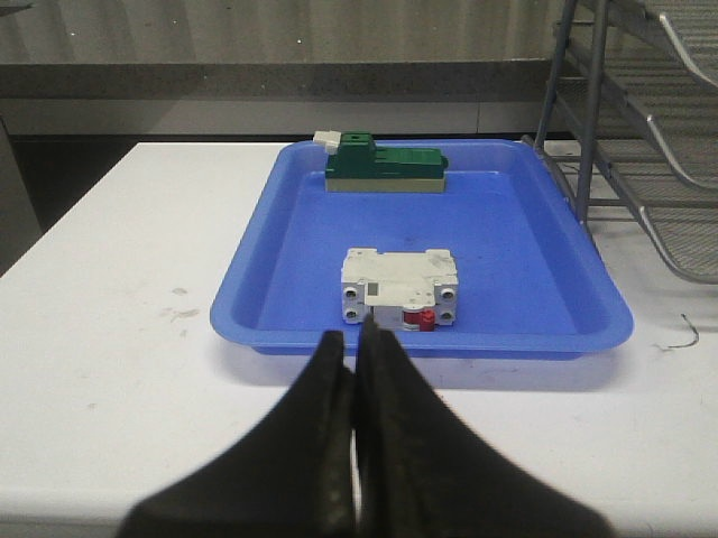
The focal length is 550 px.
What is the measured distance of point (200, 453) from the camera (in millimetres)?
292

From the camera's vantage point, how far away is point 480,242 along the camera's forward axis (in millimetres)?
463

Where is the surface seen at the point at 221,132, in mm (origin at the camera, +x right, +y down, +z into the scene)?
(-170, -137, 679)

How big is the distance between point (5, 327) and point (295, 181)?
27.6 cm

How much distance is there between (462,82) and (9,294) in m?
0.490

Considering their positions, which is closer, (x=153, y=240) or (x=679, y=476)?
(x=679, y=476)

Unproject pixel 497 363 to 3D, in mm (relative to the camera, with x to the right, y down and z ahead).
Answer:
(85, 74, 343)

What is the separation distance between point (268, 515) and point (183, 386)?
298mm

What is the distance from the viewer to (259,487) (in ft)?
0.207

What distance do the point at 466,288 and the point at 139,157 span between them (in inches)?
16.68

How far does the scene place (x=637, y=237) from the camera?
0.469m

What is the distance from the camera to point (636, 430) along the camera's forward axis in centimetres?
29.9

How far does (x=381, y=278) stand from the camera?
361 mm

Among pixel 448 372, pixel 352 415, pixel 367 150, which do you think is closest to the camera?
pixel 352 415

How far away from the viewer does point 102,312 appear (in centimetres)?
39.5

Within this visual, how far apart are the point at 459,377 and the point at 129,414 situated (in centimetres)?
19.3

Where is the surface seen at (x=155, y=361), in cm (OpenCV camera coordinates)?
(-13.0, 7.5, 35.2)

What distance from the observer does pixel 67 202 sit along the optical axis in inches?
28.99

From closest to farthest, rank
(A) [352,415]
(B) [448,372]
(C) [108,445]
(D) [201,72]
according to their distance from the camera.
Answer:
(A) [352,415] → (C) [108,445] → (B) [448,372] → (D) [201,72]

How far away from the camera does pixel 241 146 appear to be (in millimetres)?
661

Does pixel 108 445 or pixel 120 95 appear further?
pixel 120 95

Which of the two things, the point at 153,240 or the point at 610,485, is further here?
the point at 153,240

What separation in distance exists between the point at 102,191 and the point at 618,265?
0.487 metres
